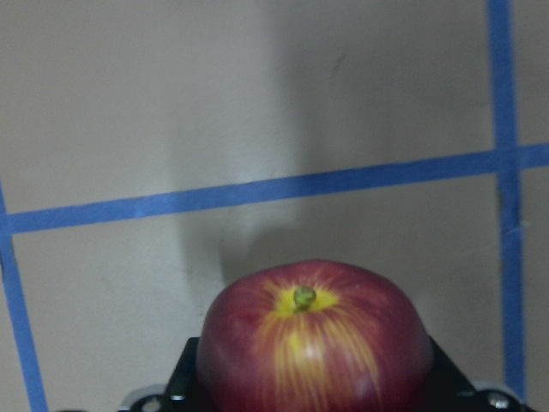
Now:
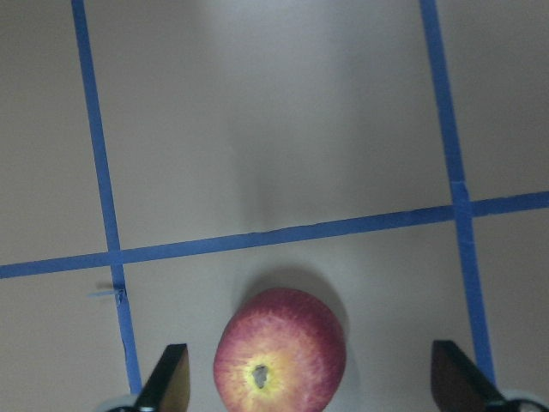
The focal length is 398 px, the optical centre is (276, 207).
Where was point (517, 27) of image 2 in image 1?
out of view
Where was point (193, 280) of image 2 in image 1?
out of view
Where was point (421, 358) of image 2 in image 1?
out of view
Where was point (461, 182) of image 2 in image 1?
out of view
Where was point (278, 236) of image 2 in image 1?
out of view
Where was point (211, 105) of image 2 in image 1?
out of view
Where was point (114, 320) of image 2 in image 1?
out of view
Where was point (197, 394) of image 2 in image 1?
out of view
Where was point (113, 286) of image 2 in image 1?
out of view
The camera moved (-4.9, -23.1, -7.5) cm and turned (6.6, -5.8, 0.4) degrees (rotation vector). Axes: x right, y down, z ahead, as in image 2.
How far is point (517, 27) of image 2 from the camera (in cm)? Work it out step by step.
In image 1: out of view, so can't triangulate
Depth by eye ≈ 24.2 cm
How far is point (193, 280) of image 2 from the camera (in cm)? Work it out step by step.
In image 1: out of view, so can't triangulate
Depth by eye ≈ 28.0 cm
